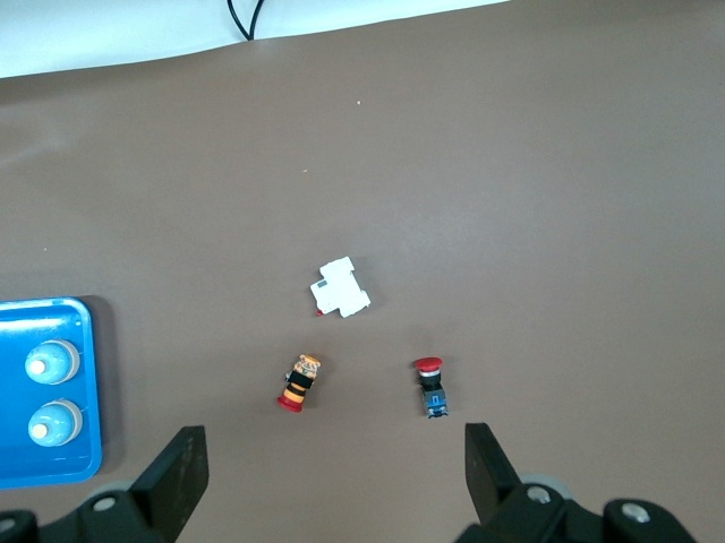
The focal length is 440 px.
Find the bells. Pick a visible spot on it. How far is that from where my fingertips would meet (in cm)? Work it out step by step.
Where the fingertips would meet: at (336, 432), depth ~ 16.4 cm
Bells: at (52, 364), depth ~ 60.8 cm
Ahead = object depth - fingertip depth = 60.8 - 16.4 = 44.4 cm
Right of the fingertips ~ -42.7 cm
Down from the fingertips ~ 6.9 cm
Straight-line distance = sqrt(ahead**2 + right**2 + down**2) = sqrt(44.4**2 + (-42.7)**2 + 6.9**2) = 62.0 cm
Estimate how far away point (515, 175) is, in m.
0.640
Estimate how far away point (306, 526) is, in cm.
64.2
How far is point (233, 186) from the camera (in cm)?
64.7
